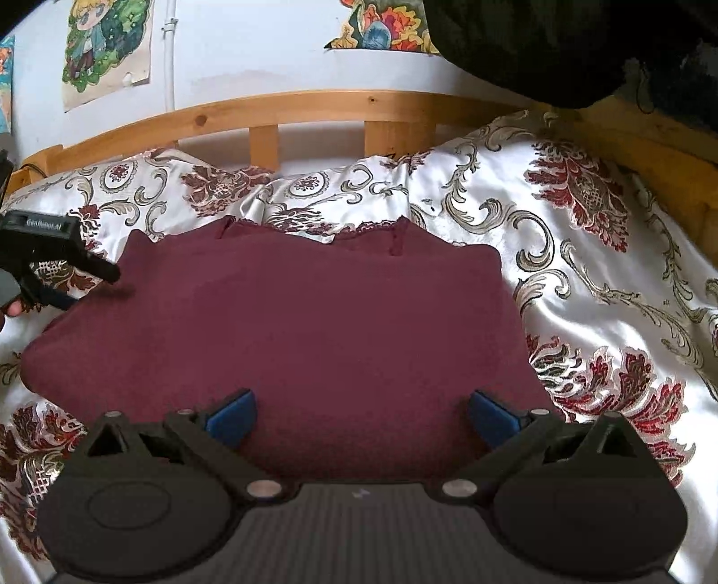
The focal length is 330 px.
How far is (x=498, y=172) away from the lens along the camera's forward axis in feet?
1.141

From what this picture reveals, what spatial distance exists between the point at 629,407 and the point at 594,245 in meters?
0.188

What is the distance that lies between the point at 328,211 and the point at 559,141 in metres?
0.314

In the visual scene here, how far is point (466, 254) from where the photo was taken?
0.865ft

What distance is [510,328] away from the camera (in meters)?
0.215

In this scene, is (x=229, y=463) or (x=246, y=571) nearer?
(x=246, y=571)

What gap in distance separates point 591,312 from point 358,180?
341 mm

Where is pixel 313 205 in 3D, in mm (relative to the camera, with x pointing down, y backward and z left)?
(-129, -388, 60)

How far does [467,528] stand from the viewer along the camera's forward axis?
4.5 cm

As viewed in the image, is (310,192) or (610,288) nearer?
(610,288)

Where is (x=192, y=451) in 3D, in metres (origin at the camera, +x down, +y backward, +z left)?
(0.033, -0.067, 0.040)

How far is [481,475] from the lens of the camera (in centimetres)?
6.2

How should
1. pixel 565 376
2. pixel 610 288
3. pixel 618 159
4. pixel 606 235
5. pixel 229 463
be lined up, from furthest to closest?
pixel 618 159 → pixel 606 235 → pixel 610 288 → pixel 565 376 → pixel 229 463

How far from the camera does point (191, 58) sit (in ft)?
1.382

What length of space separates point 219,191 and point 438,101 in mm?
377

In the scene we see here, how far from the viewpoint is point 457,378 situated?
0.579ft

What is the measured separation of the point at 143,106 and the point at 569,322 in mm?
751

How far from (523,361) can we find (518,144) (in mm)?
307

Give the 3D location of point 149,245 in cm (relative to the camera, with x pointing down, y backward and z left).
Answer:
(-7.3, -30.9, 23.6)

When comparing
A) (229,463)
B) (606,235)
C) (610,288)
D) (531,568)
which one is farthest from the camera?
(606,235)

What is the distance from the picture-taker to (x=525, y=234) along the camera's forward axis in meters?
0.285

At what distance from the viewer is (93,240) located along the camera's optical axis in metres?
0.335

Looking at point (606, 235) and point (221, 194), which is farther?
point (221, 194)
